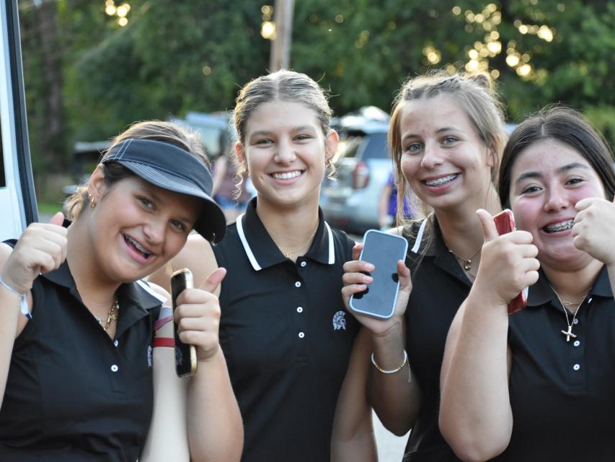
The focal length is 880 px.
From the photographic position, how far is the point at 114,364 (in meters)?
2.53

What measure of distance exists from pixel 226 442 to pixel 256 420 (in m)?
0.40

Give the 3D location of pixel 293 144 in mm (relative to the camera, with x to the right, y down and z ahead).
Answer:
(-51, -326, 3313)

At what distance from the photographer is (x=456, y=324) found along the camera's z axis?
2805 mm

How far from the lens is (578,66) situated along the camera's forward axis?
23.6 metres

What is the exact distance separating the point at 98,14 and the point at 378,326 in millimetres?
34012

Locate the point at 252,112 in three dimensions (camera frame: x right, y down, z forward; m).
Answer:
(-0.21, -0.45, 3.38)

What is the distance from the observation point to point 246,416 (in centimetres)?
306

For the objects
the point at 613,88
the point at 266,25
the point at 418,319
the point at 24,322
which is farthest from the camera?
the point at 266,25

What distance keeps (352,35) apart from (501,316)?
23670mm

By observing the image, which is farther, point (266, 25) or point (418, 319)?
point (266, 25)

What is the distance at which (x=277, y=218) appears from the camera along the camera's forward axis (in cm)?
335

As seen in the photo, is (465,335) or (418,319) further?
(418,319)

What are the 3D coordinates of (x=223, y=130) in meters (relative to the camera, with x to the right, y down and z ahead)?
(-1.78, -2.13, 18.73)

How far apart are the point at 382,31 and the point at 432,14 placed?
65.4 inches

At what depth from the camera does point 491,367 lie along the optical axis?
8.38ft

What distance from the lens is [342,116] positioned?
28121 millimetres

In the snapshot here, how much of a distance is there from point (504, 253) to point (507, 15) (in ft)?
78.6

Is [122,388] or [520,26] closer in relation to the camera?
[122,388]

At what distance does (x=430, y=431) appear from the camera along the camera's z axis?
3131 mm

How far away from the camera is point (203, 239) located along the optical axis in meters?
3.21

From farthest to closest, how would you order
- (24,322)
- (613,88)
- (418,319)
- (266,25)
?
(266,25) > (613,88) > (418,319) > (24,322)

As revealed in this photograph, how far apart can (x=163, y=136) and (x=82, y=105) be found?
3732 centimetres
